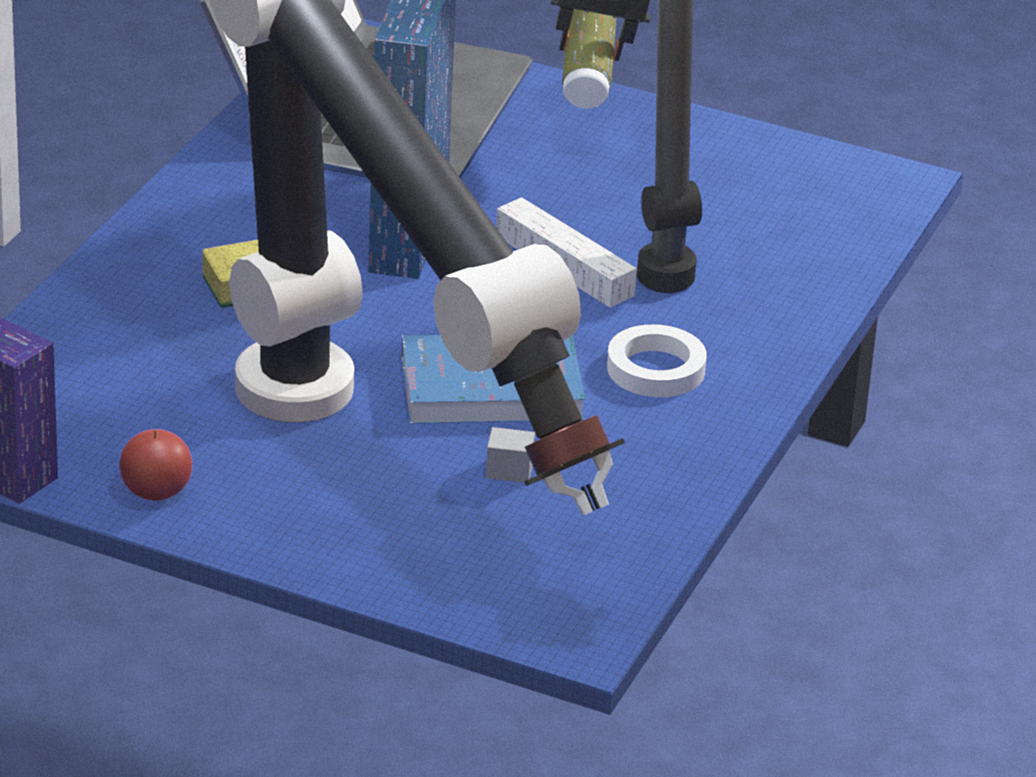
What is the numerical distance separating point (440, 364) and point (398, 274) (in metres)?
0.233

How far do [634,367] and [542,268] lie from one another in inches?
20.44

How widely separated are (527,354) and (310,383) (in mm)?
503

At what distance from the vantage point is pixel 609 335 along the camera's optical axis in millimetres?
4239

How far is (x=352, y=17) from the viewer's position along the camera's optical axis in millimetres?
4769

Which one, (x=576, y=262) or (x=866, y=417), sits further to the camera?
(x=866, y=417)

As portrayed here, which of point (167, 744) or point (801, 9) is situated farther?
point (801, 9)

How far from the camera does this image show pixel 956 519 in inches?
217.50

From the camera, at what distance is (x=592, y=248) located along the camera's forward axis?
4.319 metres

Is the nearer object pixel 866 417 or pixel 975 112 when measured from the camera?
pixel 866 417

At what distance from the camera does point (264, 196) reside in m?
3.950

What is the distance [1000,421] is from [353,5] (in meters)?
1.484

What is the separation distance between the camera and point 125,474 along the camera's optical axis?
3.903 meters

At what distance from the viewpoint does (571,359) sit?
4.142 meters

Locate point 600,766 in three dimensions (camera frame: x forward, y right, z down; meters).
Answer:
(5.013, 0.114, 0.521)

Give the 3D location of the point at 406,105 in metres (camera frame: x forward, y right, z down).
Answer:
(3.762, -0.116, -0.293)

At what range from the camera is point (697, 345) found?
4187 mm
